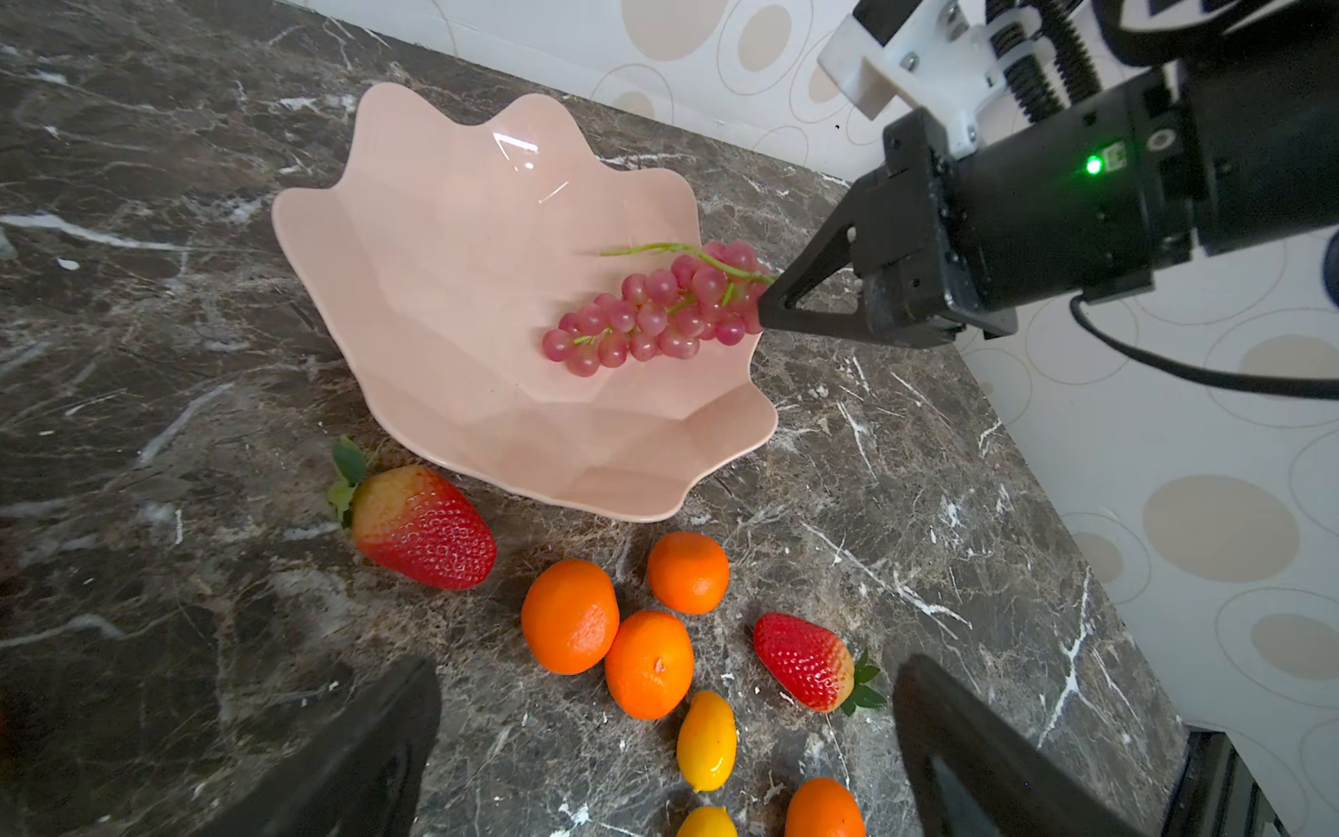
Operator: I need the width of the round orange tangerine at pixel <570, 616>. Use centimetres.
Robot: 4.0 centimetres
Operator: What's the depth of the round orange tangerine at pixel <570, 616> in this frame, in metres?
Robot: 0.199 metres
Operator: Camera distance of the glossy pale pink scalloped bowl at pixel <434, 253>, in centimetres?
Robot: 25.8 centimetres
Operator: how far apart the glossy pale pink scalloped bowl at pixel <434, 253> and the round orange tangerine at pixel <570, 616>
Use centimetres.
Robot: 19.3 centimetres
